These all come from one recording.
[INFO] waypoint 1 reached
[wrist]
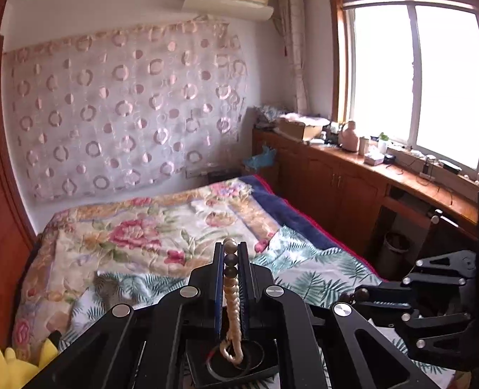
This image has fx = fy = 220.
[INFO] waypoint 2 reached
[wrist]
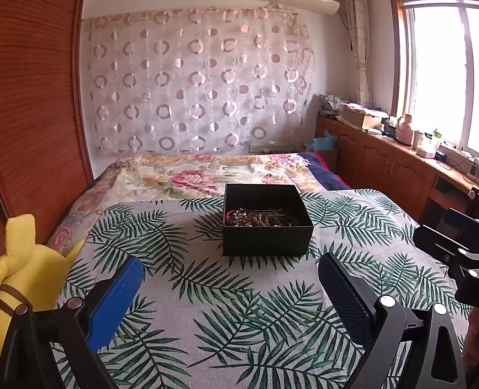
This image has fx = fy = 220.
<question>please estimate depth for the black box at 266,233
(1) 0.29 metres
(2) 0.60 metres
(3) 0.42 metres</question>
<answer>(1)</answer>
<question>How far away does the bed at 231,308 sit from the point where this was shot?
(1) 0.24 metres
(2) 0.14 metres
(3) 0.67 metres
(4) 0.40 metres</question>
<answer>(1)</answer>
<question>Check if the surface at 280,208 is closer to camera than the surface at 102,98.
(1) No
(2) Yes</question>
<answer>(2)</answer>
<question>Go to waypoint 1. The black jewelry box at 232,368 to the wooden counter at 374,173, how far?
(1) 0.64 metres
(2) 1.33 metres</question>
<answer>(2)</answer>
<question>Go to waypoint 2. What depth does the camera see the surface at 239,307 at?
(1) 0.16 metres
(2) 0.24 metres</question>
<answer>(2)</answer>
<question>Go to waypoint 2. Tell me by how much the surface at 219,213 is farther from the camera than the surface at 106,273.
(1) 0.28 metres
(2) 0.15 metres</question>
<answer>(2)</answer>
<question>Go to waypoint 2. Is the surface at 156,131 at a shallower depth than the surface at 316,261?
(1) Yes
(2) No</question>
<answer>(2)</answer>
